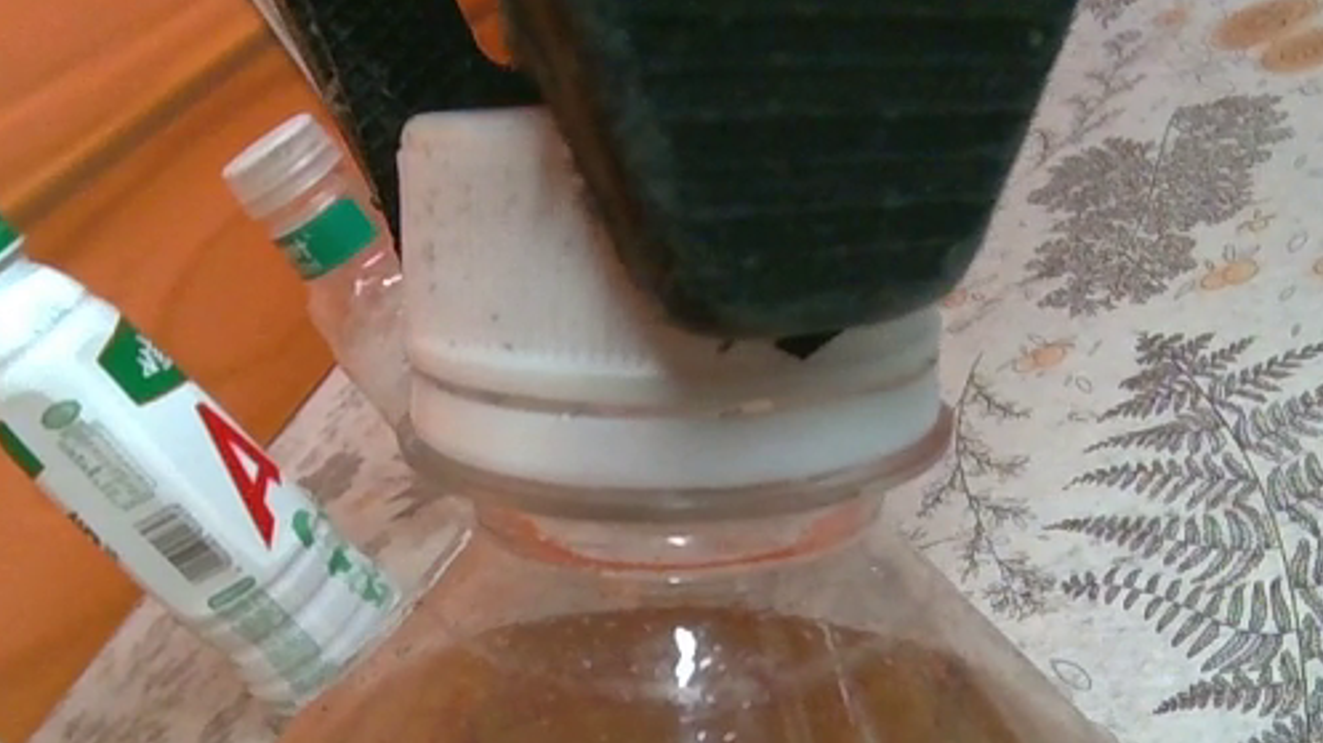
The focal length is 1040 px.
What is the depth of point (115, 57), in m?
0.641
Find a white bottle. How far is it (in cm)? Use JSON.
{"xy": [155, 472], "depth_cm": 32.5}
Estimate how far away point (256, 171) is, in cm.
36.5
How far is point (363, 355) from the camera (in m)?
0.403
